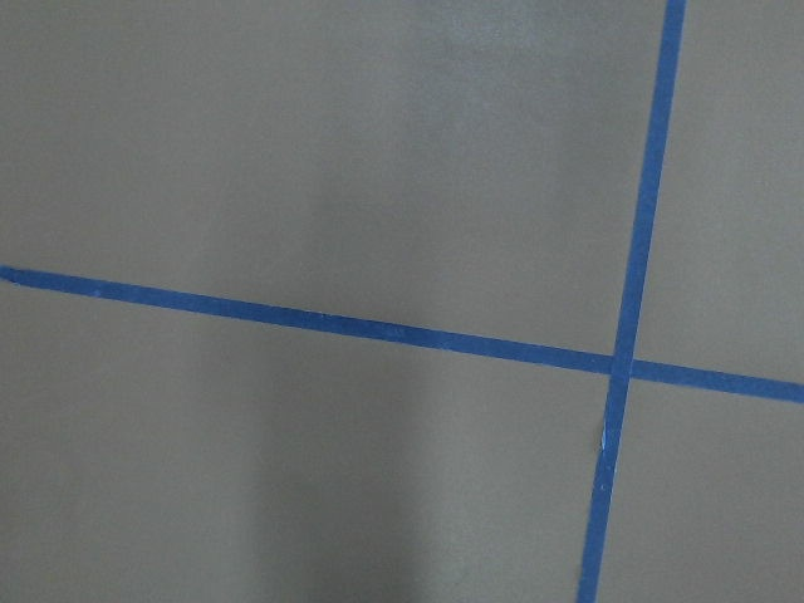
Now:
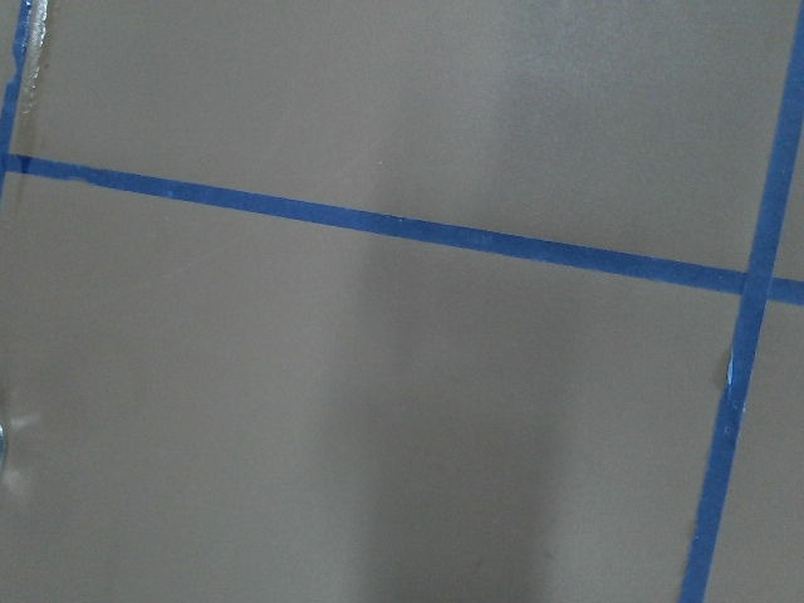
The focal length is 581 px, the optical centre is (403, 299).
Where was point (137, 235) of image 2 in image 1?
[66, 333]
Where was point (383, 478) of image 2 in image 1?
[315, 548]
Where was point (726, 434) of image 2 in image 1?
[602, 490]
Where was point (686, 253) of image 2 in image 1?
[564, 340]
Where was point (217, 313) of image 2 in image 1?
[150, 405]
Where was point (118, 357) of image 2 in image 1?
[51, 451]
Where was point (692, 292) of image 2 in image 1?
[571, 373]
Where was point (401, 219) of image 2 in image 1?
[321, 315]
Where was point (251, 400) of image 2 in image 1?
[187, 485]
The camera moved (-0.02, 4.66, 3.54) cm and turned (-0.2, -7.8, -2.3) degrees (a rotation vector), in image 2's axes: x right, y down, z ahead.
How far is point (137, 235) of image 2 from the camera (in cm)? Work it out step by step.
Match in image 1: (66, 333)
Lens distortion: small
With the camera's turn undone = (66, 333) rotated by (0.2, 7.8, 2.3) degrees = (164, 318)
Disparity in y = 318 − 235 = 83 px
Pixels from centre = 318 − 299 = 19 px
Depth = (focal length × move down − pixels from centre × move ahead) / disparity = (581 × 4.66 − 19 × 3.54) / 83 = (2707.46 − 67.26) / 83 = 2640.2 / 83 = 31.8 cm
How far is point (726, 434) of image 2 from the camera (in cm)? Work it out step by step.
Match in image 1: (602, 490)
Lens distortion: small
With the camera's turn undone = (602, 490) rotated by (0.2, 7.8, 2.3) degrees = (686, 509)
Disparity in y = 509 − 434 = 75 px
Pixels from centre = 509 − 299 = 210 px
Depth = (focal length × move down − pixels from centre × move ahead) / disparity = (581 × 4.66 − 210 × 3.54) / 75 = (2707.46 − 743.4) / 75 = 1964.06 / 75 = 26.2 cm
